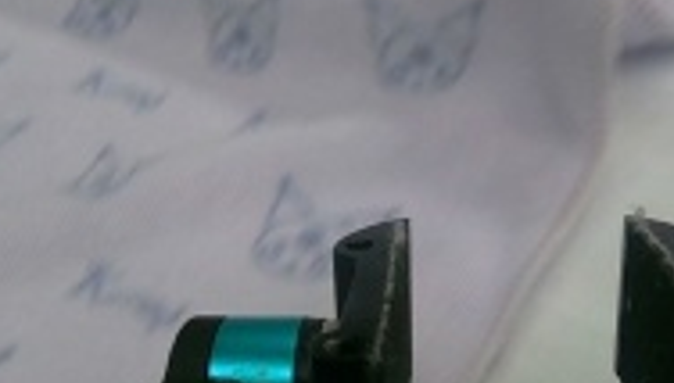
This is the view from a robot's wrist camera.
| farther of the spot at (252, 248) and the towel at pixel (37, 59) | the towel at pixel (37, 59) |
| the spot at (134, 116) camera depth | 8.3 inches |
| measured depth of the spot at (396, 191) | 7.0 inches |
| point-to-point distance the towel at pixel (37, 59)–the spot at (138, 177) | 2.5 inches |
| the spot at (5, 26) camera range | 9.8 inches |
